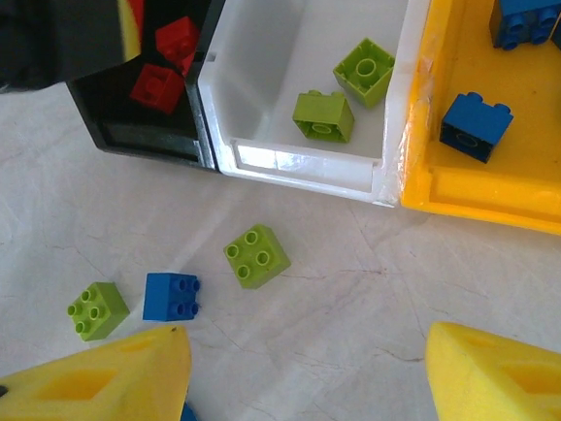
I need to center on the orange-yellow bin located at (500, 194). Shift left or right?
right
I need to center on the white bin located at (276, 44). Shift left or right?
left
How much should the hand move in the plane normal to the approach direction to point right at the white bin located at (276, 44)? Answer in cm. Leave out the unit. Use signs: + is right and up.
(-2.0, 5.2)
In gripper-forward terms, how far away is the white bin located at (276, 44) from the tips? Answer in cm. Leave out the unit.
22.7
